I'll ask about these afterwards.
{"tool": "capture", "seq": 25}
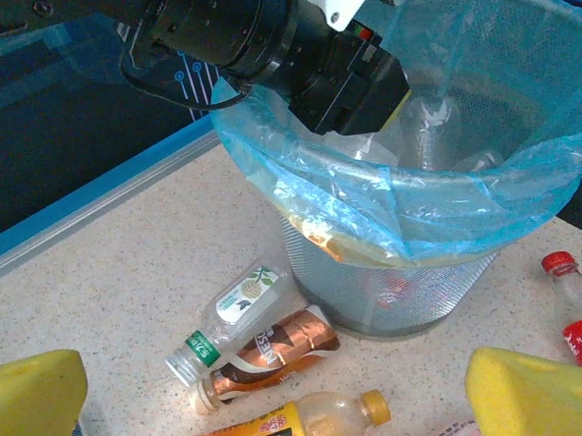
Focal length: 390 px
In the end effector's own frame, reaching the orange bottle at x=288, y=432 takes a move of 1.5 cm right, 23.7 cm down and 15.1 cm forward.
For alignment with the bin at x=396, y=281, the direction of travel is right.
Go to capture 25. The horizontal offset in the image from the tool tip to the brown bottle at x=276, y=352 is 0.5 cm right.
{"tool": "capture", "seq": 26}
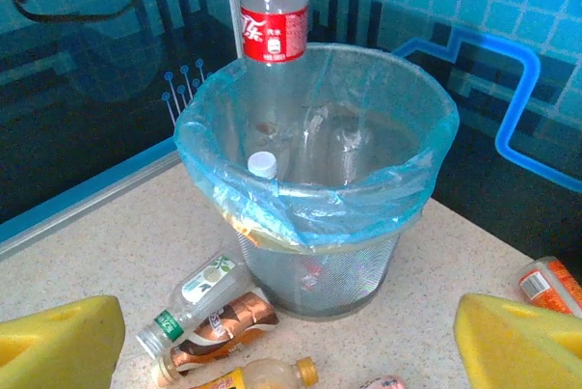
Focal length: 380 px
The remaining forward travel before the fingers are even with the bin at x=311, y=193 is 20.5 cm.
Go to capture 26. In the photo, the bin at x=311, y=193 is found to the right of the gripper.
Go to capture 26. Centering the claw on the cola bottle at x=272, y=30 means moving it 1.2 cm left and 3.9 cm up.
